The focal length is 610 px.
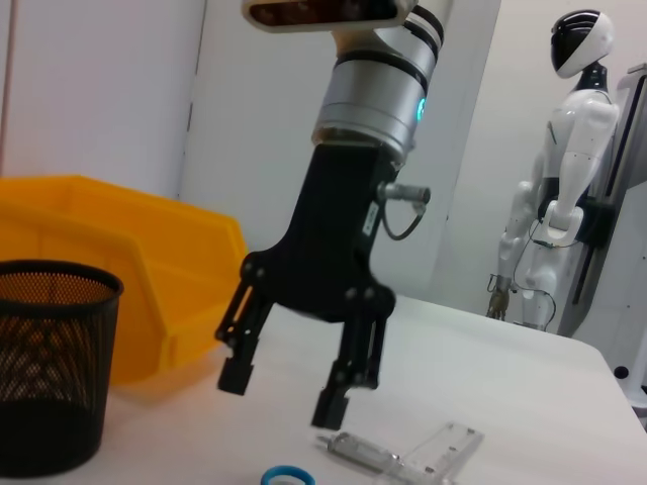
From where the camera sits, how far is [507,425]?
20.55 inches

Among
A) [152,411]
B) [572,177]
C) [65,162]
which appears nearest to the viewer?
[152,411]

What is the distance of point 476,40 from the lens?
812mm

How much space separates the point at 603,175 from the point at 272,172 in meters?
1.512

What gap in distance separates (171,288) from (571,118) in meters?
1.725

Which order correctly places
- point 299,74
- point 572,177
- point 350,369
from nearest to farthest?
point 350,369
point 299,74
point 572,177

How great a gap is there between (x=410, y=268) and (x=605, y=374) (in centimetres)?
28.3

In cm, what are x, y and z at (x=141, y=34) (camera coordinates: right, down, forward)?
(-20.3, -24.4, 71.9)

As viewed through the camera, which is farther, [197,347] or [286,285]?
[197,347]

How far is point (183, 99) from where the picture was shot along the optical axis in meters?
0.879

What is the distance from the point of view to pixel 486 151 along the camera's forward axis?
8.627ft

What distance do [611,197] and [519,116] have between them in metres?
0.714

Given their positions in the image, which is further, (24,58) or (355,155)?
(24,58)

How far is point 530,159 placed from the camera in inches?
101.78

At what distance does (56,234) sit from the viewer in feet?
1.460

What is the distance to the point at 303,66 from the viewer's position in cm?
86.2

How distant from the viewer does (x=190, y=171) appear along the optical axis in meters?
0.923

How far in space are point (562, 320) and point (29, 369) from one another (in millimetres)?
2003

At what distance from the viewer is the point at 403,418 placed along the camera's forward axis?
496mm

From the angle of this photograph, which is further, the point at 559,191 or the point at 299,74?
the point at 559,191

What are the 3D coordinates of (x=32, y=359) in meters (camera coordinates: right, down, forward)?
(-0.150, 0.061, 0.328)

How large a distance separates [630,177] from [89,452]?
1.921 metres

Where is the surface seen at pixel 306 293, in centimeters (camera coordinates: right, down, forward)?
(-0.5, 2.6, 33.1)
